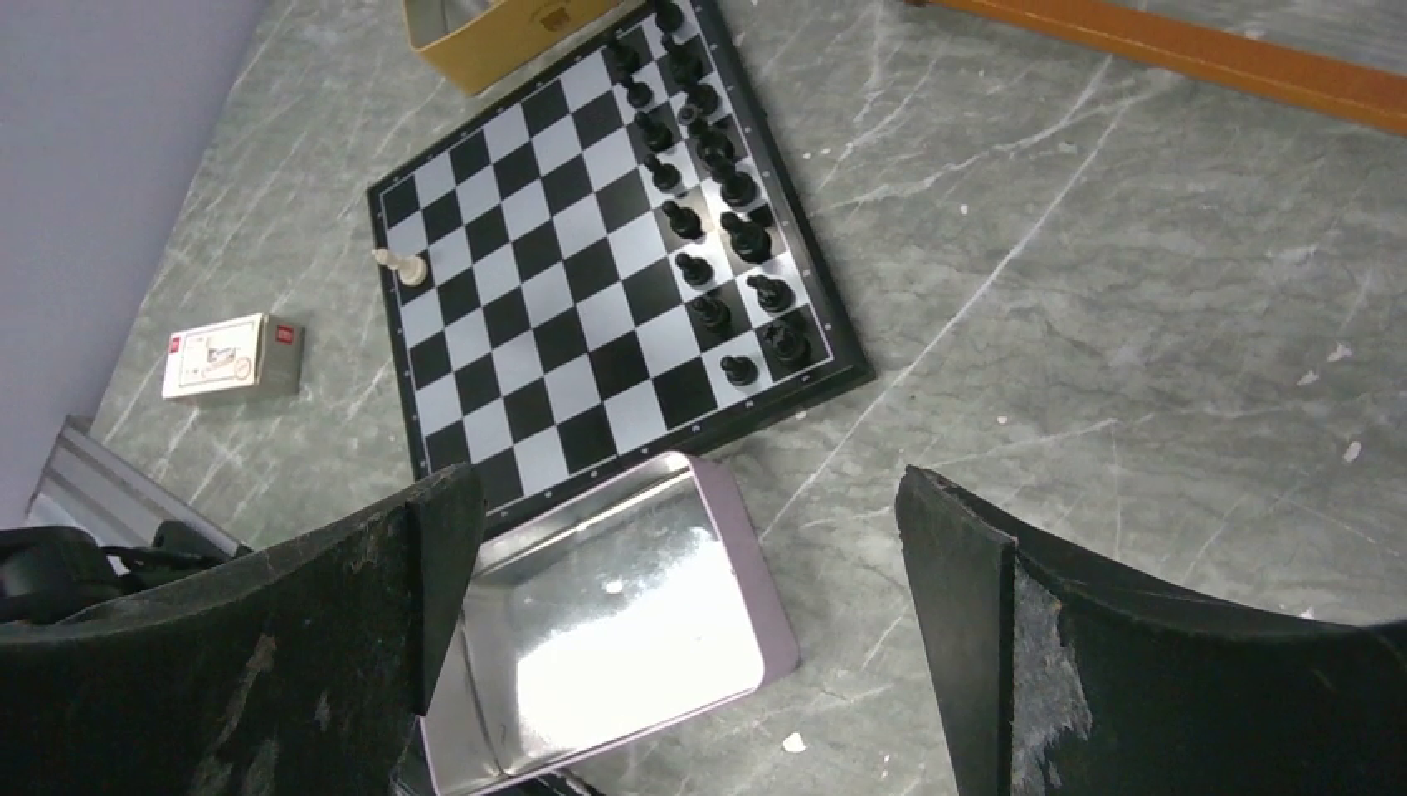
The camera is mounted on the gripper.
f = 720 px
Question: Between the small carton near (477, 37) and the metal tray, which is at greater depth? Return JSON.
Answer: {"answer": "small carton"}

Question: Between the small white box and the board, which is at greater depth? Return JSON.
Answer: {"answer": "small white box"}

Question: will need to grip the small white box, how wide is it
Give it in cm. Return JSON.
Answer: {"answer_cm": 5.8}

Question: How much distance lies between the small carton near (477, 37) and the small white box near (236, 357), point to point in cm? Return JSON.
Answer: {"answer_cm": 28.4}

